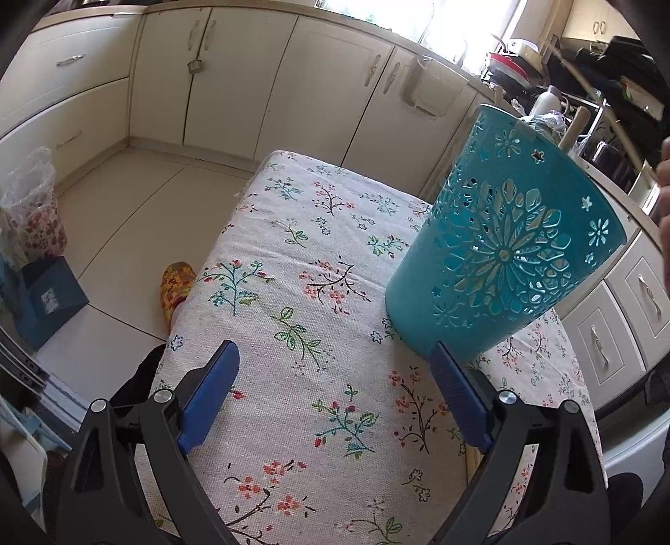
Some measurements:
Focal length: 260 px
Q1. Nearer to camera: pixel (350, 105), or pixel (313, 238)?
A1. pixel (313, 238)

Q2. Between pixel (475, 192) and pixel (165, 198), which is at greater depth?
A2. pixel (165, 198)

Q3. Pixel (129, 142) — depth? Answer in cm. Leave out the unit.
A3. 88.0

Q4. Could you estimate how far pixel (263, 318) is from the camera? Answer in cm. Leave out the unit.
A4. 14.9

